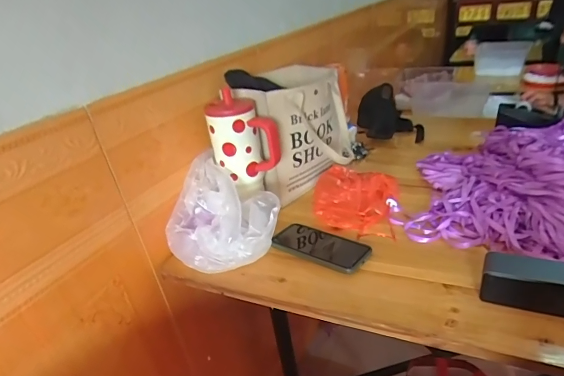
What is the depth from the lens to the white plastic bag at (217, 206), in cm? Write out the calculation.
Edge pixels: (211, 150), (171, 251)
Physical size parallel to the image plane ≈ 18.3 cm
Size in pixels = √((211 - 171)² + (251 - 150)²) = 109 px
Focal length ≈ 390 px
Distance = focal length × physical size / size in pixels = 390 × 18.3 / 109 = 65.5 cm
